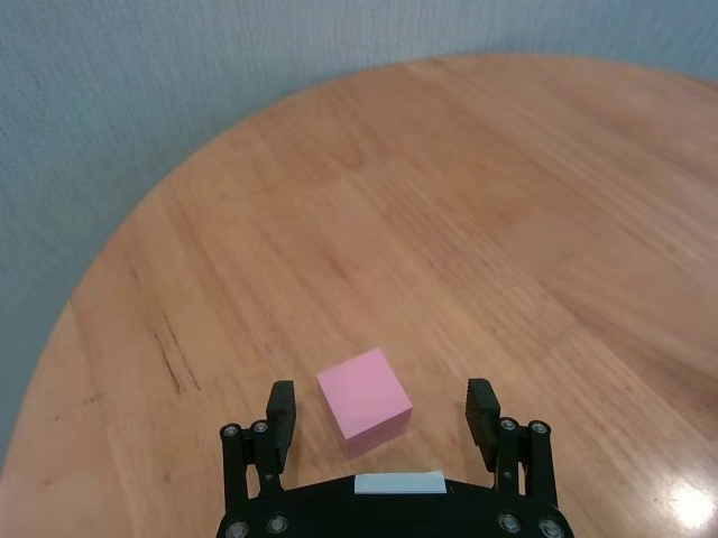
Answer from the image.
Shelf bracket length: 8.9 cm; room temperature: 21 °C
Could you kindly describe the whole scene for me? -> A wooden tabletop with a curved edge fills most of the view, with a plain blue-grey surface beyond it. A pink block rests on the table near the open black fingers of a gripper at the bottom of the picture. There are a few dark marks in the wood on the left and a bright reflection at the lower right.
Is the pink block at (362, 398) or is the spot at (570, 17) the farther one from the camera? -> spot at (570, 17)
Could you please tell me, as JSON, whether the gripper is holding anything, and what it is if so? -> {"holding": false, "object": null}
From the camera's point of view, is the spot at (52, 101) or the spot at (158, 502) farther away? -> spot at (52, 101)
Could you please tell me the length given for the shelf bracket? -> The shelf bracket's length is given as 8.9 cm.
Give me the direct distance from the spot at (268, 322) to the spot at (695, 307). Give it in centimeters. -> 23.0
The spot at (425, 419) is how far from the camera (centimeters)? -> 20.0
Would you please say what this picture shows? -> The picture shows a black two-fingered gripper and a pink block on a wooden table with a curved edge.
